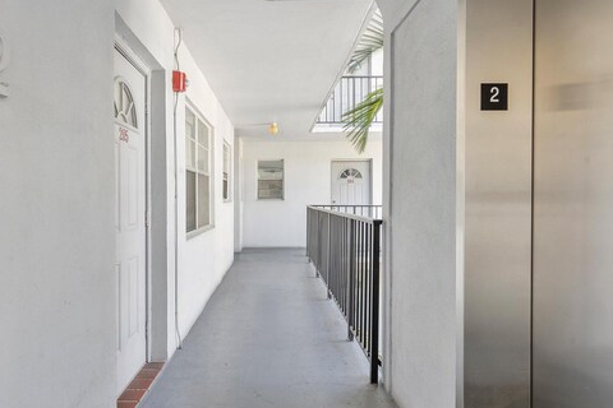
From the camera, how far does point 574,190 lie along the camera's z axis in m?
1.28

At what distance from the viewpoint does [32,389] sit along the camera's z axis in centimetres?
117

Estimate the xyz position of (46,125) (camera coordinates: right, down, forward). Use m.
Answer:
(-0.86, -0.26, 1.25)

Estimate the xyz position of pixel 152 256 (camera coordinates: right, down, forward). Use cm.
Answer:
(-104, 36, 263)

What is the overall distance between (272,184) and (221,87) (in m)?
4.63

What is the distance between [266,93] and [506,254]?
4.00 metres

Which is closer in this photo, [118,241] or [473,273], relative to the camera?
[473,273]

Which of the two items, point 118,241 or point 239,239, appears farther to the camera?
point 239,239

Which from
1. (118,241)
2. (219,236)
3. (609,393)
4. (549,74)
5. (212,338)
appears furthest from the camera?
(219,236)

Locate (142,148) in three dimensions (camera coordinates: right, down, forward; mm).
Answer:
(-1077, -363, 2542)

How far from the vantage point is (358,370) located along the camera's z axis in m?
2.68

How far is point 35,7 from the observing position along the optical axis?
1.18 meters

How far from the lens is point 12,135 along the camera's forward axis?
1.08 metres

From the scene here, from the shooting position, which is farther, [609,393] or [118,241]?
[118,241]

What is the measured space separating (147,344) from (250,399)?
87 cm

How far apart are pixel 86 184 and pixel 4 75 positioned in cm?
57

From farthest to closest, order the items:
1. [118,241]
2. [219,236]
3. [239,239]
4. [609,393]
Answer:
[239,239]
[219,236]
[118,241]
[609,393]

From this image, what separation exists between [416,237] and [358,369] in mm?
1239

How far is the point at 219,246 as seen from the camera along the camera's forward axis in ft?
17.3

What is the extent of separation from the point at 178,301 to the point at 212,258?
178 centimetres

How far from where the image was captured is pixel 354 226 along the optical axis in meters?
3.10

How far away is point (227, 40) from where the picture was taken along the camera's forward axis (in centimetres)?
318

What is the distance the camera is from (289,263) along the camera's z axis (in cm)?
688
